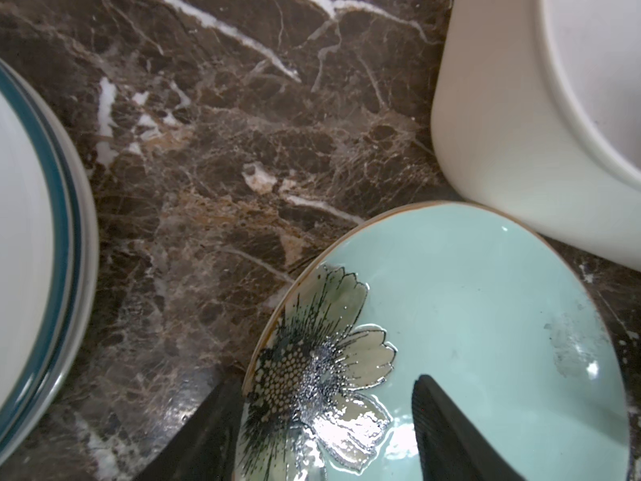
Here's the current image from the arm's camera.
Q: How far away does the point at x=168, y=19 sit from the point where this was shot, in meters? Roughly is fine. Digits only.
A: 0.13
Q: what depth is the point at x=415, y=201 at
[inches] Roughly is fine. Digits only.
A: 6
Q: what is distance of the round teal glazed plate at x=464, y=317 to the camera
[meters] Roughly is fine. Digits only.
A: 0.14
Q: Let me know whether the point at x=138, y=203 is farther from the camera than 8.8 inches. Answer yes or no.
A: No.
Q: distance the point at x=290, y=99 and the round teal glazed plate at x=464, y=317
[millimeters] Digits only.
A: 140
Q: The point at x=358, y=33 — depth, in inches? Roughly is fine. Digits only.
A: 6
